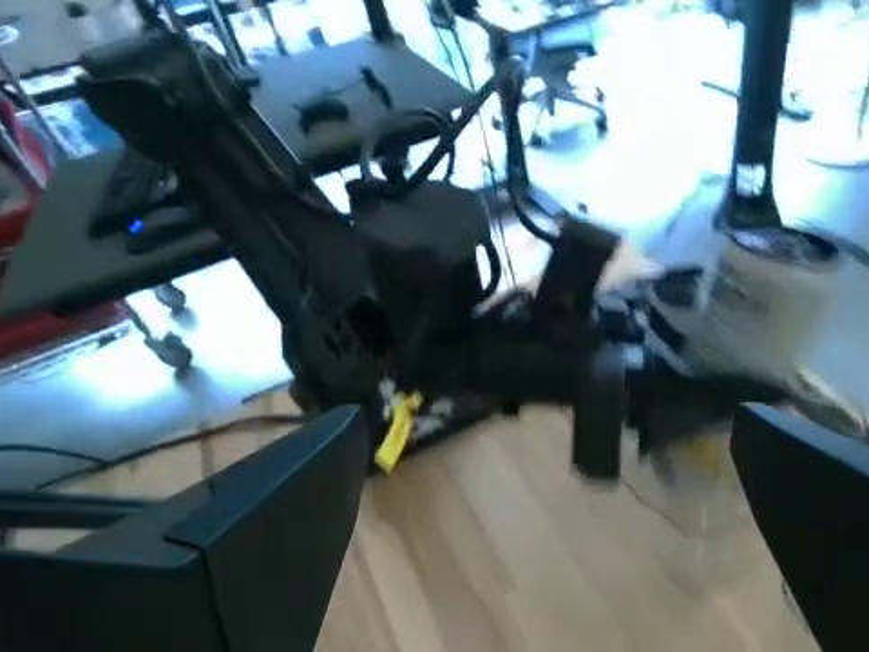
Operator: Give your best guess for how wide the white can at [766, 292] is.
Robot: Approx. 57 millimetres.
Operator: Please tell me the depth of the white can at [766, 292] as seen from the camera.
Robot: Approx. 283 millimetres.
